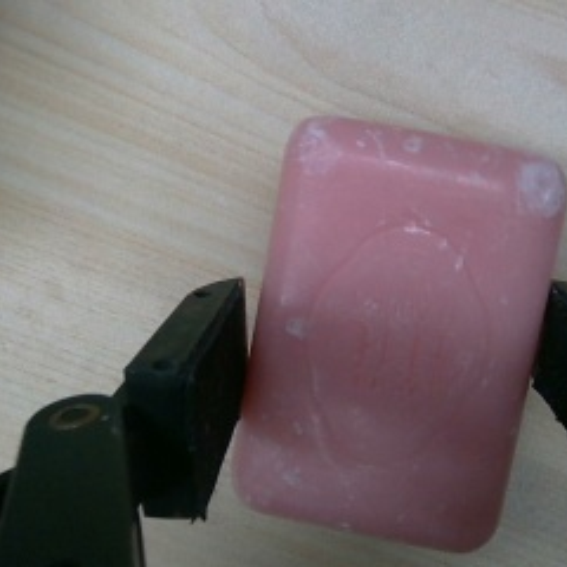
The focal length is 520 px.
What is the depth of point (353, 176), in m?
0.082
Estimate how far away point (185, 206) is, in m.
0.120
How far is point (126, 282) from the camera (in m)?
0.121
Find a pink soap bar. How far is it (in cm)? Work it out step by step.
Location: (419, 220)
Endpoints: (355, 529), (434, 136)
Span in the image = sqrt((434 - 355)^2 + (529 - 136)^2) = 401 px
True span ≈ 6.8 cm
Distance = focal length * true span / span in the image = 520 * 6.8 / 401 = 8.8 cm
